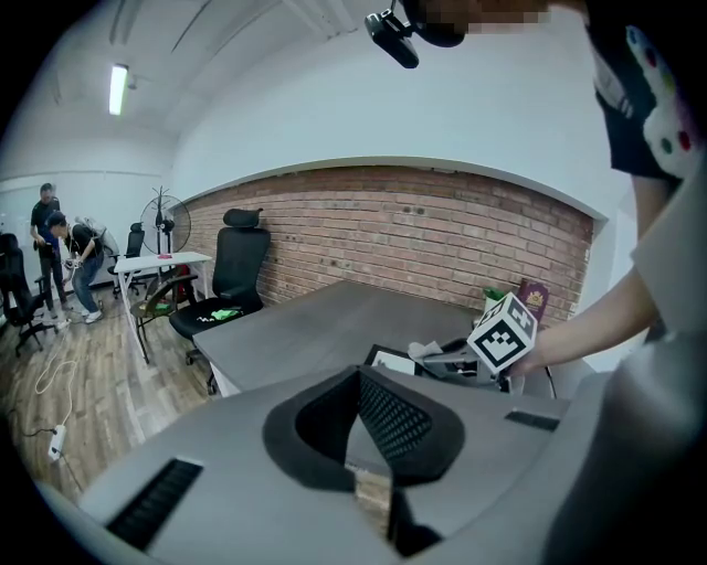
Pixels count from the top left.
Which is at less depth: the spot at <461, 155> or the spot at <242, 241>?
the spot at <461, 155>

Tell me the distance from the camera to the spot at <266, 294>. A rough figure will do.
53 inches

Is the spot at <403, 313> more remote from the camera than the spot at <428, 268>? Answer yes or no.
no

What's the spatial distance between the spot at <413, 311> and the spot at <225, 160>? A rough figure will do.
80 inches

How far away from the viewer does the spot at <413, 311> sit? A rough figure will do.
26 inches

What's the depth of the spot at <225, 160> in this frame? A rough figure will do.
46 inches

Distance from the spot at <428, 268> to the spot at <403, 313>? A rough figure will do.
14 inches

